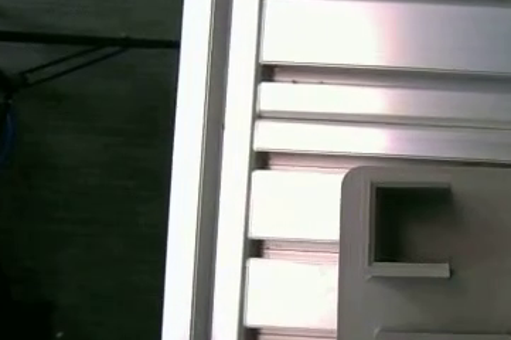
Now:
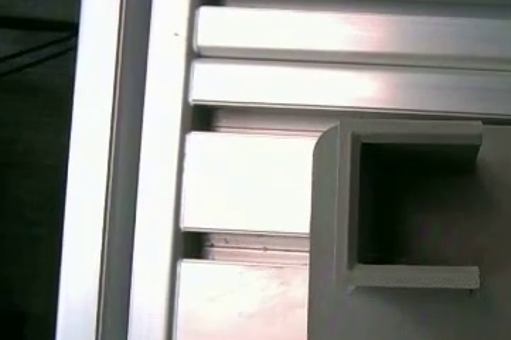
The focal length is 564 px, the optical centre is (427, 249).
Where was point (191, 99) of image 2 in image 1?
[255, 148]
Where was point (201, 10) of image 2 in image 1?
[262, 85]
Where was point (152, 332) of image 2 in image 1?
[230, 308]
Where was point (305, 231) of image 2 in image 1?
[335, 239]
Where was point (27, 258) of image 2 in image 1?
[53, 254]
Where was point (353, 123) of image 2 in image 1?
[371, 175]
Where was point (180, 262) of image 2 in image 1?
[249, 260]
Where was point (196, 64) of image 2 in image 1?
[258, 123]
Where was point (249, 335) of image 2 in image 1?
[297, 310]
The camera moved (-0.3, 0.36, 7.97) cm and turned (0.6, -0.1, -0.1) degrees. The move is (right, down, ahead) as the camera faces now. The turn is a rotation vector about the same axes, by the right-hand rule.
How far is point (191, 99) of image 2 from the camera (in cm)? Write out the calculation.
Same point in image 1: (255, 148)
Lens distortion: small
Without the rotation = (255, 148) rotated by (-0.6, 0.1, 0.1) degrees = (257, 154)
Shift in x = 257 - 191 = 66 px
Pixels from centre = 257 - 427 = -170 px
Depth = (focal length * move right - pixels from centre * move ahead) / shift = (564 * (-0.3) - (-170) * 7.97) / 66 = (-169.2 - (-1354.9)) / 66 = 1185.7 / 66 = 18.0 cm
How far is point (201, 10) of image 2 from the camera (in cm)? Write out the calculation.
Same point in image 1: (262, 85)
Lens distortion: small
Without the rotation = (262, 85) rotated by (-0.6, 0.1, 0.1) degrees = (264, 91)
Shift in y = 91 - 10 = 81 px
Pixels from centre = 91 - 249 = -158 px
Depth = (focal length * move down - pixels from centre * move ahead) / shift = (564 * 0.36 - (-158) * 7.97) / 81 = (203.04 - (-1259.26)) / 81 = 1462.3 / 81 = 18.1 cm
